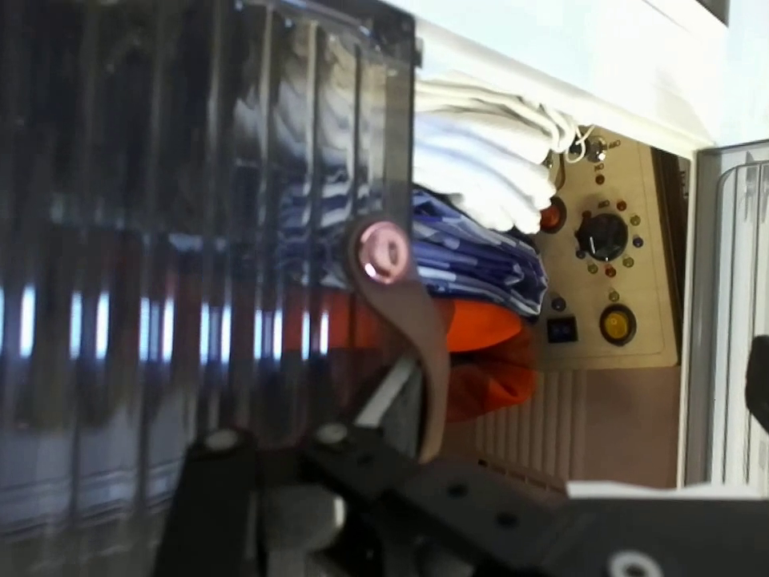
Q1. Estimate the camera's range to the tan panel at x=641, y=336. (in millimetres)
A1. Depth: 328 millimetres.

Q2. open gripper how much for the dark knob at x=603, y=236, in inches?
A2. 1.2 inches wide.

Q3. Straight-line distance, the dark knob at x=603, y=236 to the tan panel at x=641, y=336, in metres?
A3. Roughly 0.062 metres in a straight line.

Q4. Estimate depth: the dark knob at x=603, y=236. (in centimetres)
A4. Roughly 34.1 centimetres from the viewpoint.

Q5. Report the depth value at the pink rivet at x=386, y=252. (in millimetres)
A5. About 166 millimetres from the camera.

